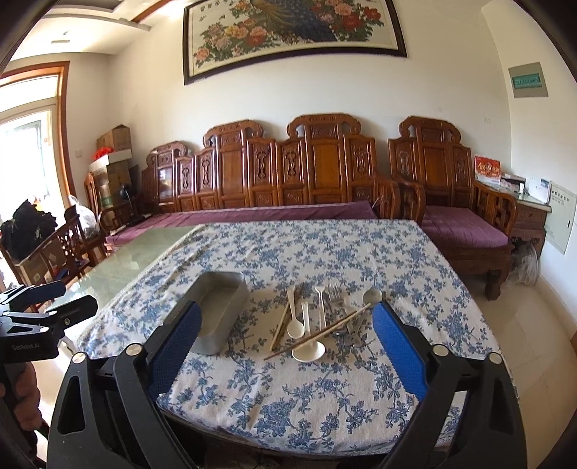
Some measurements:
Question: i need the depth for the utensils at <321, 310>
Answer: Roughly 43.9 centimeters.

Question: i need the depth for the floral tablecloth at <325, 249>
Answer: Roughly 69.3 centimeters.

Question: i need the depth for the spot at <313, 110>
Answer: Roughly 138.0 centimeters.

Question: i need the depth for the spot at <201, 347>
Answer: Roughly 34.8 centimeters.

